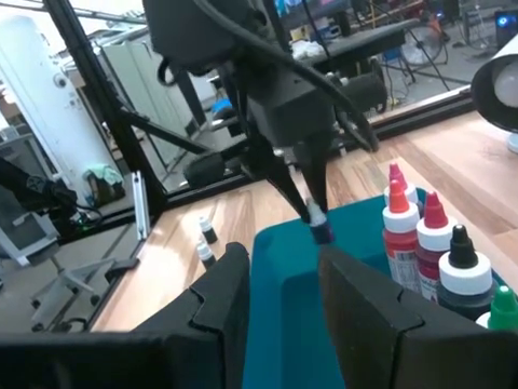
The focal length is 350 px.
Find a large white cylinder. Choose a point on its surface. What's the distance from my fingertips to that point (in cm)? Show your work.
Where the fingertips would meet: at (284, 255), depth ~ 10.9 cm
Large white cylinder: at (49, 101), depth ~ 380.6 cm
Ahead = object depth - fingertip depth = 380.6 - 10.9 = 369.7 cm
Right of the fingertips ~ -222.0 cm
Down from the fingertips ~ -106.0 cm
Distance = sqrt(ahead**2 + right**2 + down**2) = sqrt(369.7**2 + (-222.0)**2 + (-106.0)**2) = 444.1 cm
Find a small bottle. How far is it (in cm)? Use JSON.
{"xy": [504, 318], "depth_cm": 15.5}
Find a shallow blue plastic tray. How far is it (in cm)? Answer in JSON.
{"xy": [290, 361], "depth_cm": 31.3}
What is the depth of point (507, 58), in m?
0.404
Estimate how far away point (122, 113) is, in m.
0.704
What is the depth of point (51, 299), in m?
2.451
